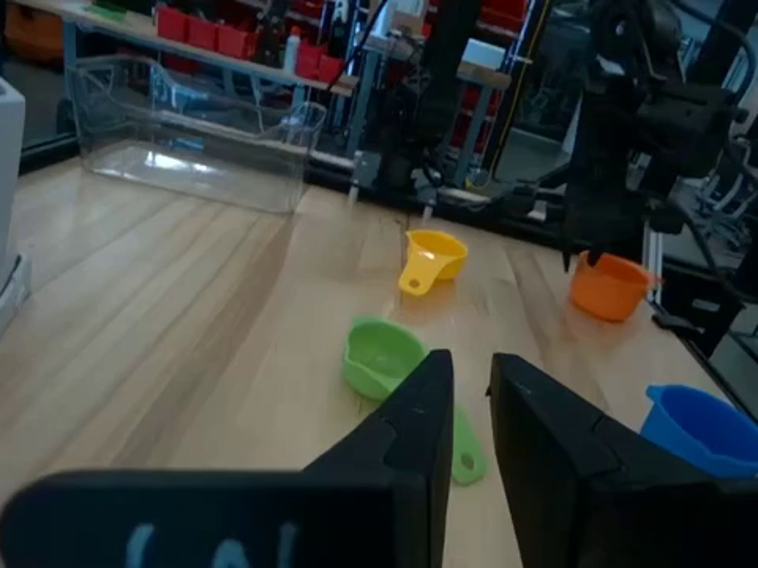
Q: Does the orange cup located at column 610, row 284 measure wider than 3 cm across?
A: yes
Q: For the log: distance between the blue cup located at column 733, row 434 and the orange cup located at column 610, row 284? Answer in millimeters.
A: approximately 233 mm
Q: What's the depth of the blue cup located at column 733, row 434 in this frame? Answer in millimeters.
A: approximately 377 mm
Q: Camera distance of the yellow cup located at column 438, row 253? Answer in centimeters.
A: approximately 52.4 cm
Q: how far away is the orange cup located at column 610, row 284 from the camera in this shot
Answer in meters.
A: approximately 0.580 m
